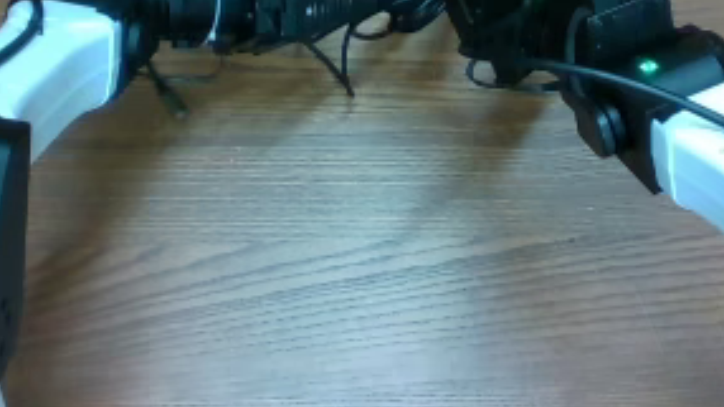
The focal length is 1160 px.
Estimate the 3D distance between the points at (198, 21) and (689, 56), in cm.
32.7
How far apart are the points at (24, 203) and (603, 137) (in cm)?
30.3
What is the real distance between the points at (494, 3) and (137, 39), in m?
0.229
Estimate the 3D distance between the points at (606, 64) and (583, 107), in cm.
3.8
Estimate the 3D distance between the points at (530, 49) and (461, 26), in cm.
6.3
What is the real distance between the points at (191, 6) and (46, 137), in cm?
20.7
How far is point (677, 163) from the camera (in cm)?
58.2
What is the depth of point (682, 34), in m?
0.659
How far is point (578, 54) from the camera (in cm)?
67.7
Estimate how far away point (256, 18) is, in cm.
77.1
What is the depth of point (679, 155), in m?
0.577
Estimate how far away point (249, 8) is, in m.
0.785
